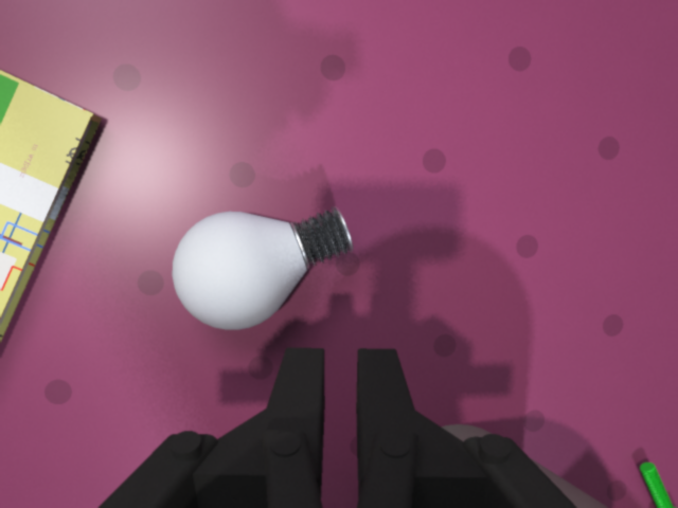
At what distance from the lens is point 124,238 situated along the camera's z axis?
0.203m

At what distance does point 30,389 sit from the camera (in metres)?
0.204

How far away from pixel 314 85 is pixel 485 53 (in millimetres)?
66

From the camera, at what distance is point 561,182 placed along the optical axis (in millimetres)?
226

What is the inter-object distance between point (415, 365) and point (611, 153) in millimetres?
113

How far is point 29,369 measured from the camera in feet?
0.665

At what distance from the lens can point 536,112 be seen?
0.221 m

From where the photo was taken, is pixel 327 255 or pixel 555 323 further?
pixel 555 323

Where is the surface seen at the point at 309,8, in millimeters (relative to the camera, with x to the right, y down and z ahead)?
(-10, -86, 205)

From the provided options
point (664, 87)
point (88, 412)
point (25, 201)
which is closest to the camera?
point (25, 201)

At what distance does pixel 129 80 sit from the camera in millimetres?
198

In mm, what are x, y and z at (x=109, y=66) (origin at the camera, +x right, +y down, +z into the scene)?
(-78, -64, 197)

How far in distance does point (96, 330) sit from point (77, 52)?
3.75 inches

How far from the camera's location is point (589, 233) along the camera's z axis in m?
0.230

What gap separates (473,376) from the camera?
229 mm

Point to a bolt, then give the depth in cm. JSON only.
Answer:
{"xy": [656, 486], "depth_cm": 23.7}

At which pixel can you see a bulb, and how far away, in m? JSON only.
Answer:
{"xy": [250, 264], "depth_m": 0.174}

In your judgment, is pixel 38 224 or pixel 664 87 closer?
pixel 38 224

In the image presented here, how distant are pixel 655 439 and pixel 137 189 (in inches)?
9.06
